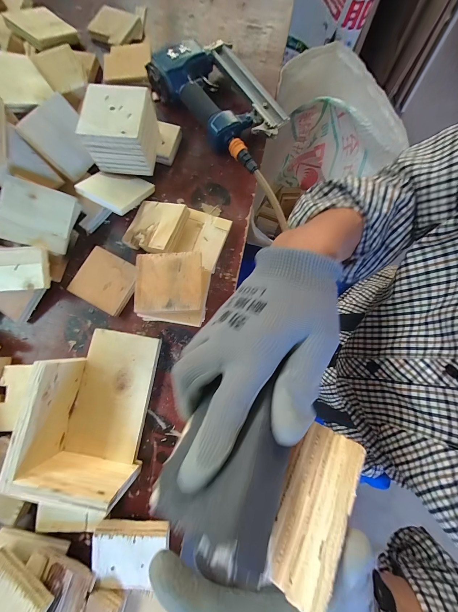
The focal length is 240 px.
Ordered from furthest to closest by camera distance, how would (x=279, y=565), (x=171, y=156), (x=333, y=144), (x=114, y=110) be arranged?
(x=333, y=144) > (x=171, y=156) > (x=114, y=110) > (x=279, y=565)

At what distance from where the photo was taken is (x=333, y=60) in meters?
0.493

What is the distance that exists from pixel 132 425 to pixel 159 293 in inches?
7.67

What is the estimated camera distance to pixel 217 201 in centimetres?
42.4

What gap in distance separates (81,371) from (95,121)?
0.359 m

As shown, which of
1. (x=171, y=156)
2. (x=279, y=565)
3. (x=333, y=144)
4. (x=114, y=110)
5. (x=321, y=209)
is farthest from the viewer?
(x=333, y=144)

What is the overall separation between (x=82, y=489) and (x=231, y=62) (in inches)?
26.97

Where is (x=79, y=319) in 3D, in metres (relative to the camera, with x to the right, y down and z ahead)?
(-0.242, 0.021, 0.386)

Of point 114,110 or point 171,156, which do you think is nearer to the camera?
point 114,110

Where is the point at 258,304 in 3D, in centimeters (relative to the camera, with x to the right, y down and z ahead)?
(2.0, -0.1, 16.3)

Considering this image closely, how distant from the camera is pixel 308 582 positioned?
0.128m

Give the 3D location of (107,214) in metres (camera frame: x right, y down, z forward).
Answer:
(-0.207, -0.155, 0.404)

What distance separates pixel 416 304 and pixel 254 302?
0.210 m

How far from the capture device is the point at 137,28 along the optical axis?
1.512 feet

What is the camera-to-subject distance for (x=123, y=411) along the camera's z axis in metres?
0.344

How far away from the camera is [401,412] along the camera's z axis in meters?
0.260

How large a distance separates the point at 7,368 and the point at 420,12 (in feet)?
5.688

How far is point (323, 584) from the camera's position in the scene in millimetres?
127

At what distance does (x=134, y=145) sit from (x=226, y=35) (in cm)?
38.8

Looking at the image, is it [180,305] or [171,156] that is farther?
[171,156]

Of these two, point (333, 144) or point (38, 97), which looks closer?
point (38, 97)

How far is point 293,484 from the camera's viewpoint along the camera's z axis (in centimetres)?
15.6

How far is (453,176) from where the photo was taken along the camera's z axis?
220 mm
